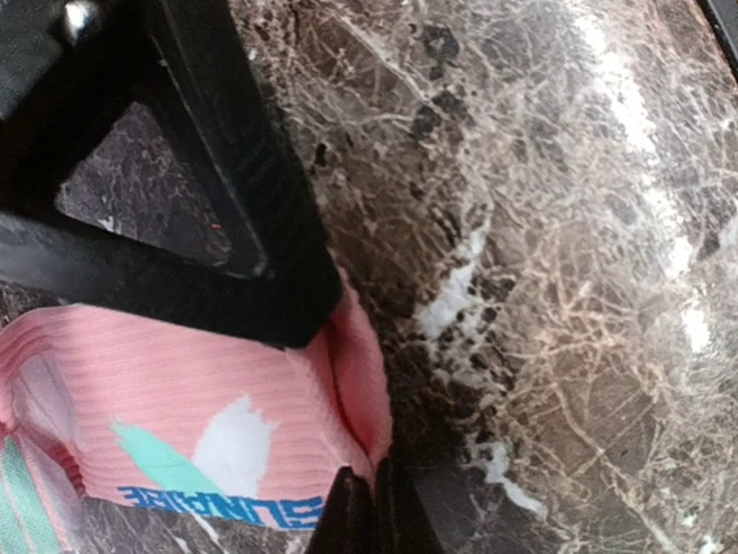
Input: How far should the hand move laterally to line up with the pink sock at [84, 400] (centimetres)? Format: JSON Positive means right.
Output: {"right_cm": -10.2}
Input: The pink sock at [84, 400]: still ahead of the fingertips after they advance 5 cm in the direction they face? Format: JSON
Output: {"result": false}
